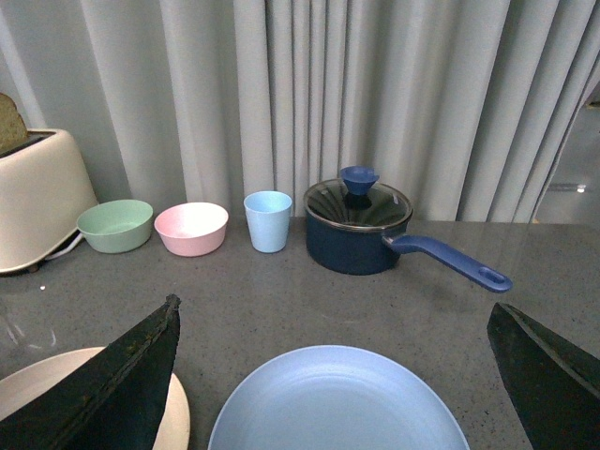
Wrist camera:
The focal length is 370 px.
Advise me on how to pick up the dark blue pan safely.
Grip it firmly by its long side handle and keep it level so the lid doesn't slide off.
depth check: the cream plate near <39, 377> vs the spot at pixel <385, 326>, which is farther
the spot at pixel <385, 326>
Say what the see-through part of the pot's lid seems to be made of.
It seems to be made of glass.
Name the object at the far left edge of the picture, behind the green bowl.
It is a cream-coloured toaster with a slice of bread sticking out of the top.
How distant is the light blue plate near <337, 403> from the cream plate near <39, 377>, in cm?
29.8 centimetres
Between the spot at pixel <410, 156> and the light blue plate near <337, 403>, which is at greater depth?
the spot at pixel <410, 156>
